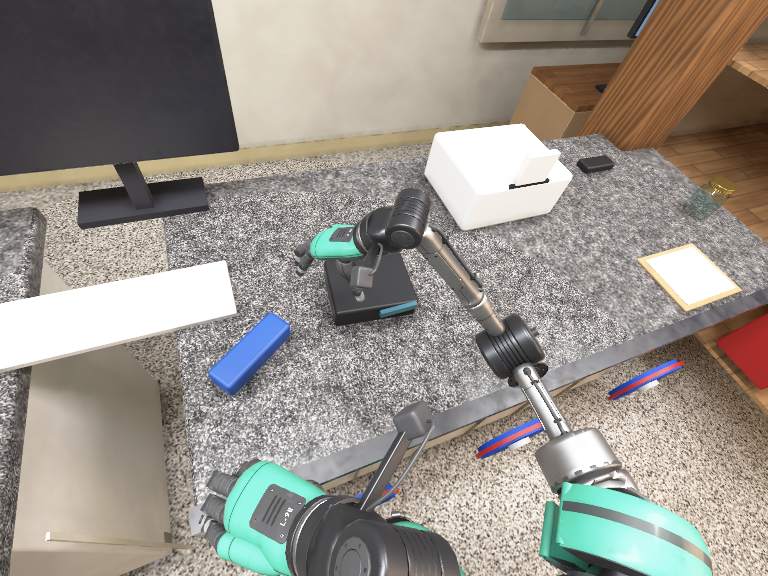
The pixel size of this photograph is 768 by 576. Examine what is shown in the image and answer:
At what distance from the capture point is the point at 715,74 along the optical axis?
1362mm

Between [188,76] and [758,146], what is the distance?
280.2 cm

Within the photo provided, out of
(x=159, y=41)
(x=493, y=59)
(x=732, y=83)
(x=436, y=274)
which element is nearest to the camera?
(x=159, y=41)

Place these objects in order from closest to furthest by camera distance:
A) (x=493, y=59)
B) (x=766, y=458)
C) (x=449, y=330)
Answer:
1. (x=449, y=330)
2. (x=766, y=458)
3. (x=493, y=59)

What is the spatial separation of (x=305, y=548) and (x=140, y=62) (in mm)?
864

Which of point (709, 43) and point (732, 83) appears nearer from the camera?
point (709, 43)

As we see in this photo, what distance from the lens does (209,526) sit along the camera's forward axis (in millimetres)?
344

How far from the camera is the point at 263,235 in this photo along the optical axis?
39.99 inches

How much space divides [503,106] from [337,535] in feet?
11.88

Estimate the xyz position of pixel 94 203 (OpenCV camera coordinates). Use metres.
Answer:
(-0.746, -0.218, 0.972)

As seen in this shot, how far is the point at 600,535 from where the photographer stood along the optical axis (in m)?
0.43

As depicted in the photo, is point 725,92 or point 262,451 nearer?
point 262,451

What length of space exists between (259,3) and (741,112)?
2.69 m

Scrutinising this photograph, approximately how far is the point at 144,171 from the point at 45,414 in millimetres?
2125

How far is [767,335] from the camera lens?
157.3 cm

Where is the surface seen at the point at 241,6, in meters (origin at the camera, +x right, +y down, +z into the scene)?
(-0.761, -1.503, 2.014)

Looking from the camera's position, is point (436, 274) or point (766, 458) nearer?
point (436, 274)

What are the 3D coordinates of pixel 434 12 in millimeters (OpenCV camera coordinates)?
(323, -1760, 2410)

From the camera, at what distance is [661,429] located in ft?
6.55

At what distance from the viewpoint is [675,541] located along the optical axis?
1.375 ft

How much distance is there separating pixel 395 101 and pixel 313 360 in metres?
2.53

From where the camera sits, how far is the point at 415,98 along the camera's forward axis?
286.0cm

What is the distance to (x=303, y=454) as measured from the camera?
718 mm
